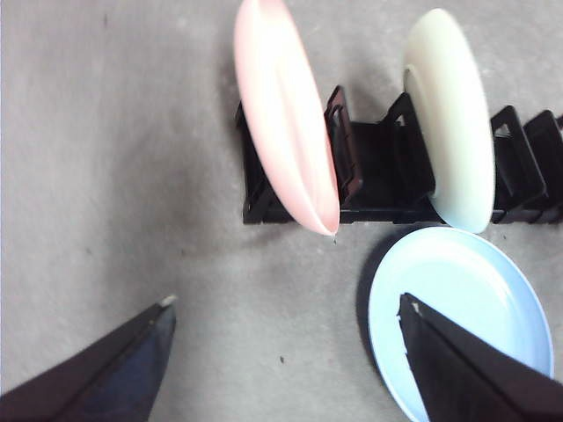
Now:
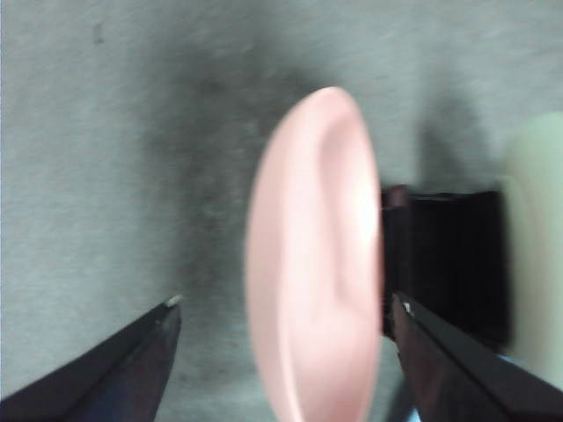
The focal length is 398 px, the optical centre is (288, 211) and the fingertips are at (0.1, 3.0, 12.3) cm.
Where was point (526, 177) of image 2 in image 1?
[420, 59]
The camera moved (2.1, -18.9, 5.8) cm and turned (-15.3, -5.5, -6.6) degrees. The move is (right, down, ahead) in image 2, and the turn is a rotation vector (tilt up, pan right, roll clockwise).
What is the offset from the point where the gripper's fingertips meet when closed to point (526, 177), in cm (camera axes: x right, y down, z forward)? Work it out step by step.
In image 1: (420, 59)
Lens distortion: small
With the camera's turn undone = (420, 59) rotated by (15.3, 5.5, 6.6) degrees = (516, -67)
Parallax in y = -67 - 177 = -244 px
Pixels from centre = -67 - 211 = -278 px
Depth = (focal length * move down - pixels from centre * move ahead) / parallax = (398 * (-18.9) - (-278) * 5.8) / (-244) = (-7522.2 - (-1612.4)) / (-244) = -5909.8 / (-244) = 24.2 cm
Right of the camera ≈ 14.3 cm
Down from the camera ≈ -2.1 cm
From the fingertips = (right, down, depth) - fingertips = (14.3, -2.1, 24.2) - (0.1, 3.0, 12.3) = (14.2, -5.1, 11.9) cm
Between the fingers? no
